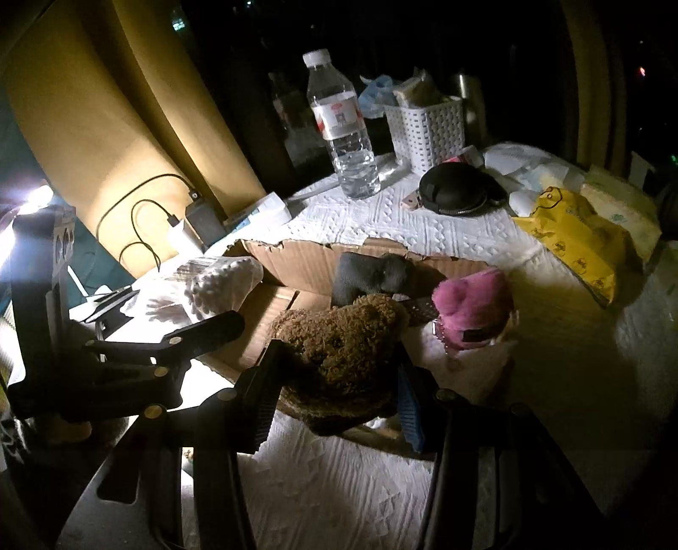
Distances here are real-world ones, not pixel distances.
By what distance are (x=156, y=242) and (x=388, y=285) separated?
40.4 cm

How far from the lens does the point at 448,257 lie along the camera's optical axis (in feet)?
0.568

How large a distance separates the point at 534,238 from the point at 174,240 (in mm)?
475

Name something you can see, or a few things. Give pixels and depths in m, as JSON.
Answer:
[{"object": "brown plush toy", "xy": [339, 343], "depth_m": 0.109}]

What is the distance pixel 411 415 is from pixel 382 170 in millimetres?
420

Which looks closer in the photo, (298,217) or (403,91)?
(403,91)

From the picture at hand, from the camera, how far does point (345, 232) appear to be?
1.094 feet

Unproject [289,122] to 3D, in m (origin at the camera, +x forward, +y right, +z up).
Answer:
(0.517, -0.108, 0.354)

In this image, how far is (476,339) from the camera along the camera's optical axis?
5.94 inches

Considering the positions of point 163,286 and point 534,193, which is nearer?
point 163,286

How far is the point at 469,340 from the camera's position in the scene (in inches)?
6.03

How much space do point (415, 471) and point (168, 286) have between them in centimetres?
22.1

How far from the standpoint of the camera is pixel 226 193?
37.5 cm

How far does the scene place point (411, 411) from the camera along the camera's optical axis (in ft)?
0.241

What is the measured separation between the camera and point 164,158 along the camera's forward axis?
0.926ft

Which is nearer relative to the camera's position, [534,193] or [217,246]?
[534,193]

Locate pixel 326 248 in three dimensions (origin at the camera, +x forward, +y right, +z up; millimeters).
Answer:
(222, -8, 24)

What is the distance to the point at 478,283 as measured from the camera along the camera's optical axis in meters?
0.138
